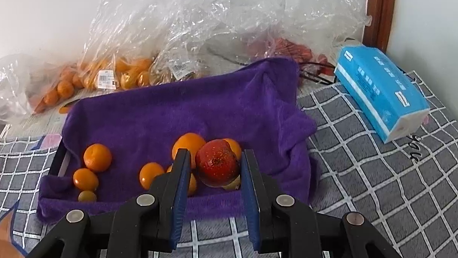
**Is the small red fruit @ 216,159 positioned on the right or on the left of the blue tissue pack, as seen in the image?**
Left.

**The small red fruit @ 216,159 stays put while the blue tissue pack is moved to it. Is that move closer to the camera or farther from the camera?**
Closer.

**To drag the small red fruit @ 216,159 across to the blue tissue pack, does it go up or down in the image?**
Up.

**Does the small red fruit @ 216,159 span more than 0.8 cm in width?**
Yes.

